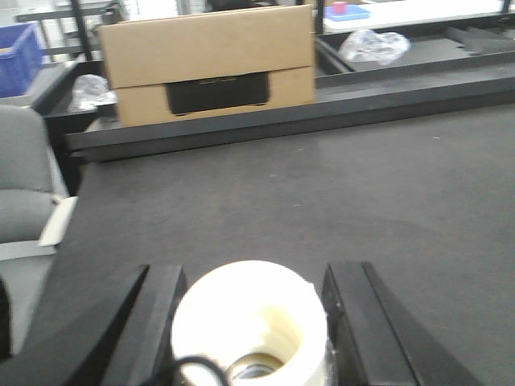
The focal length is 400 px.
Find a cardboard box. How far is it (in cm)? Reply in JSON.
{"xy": [231, 62], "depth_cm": 89.2}
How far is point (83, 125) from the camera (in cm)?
128.2
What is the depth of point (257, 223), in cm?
71.3
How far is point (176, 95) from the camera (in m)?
0.903
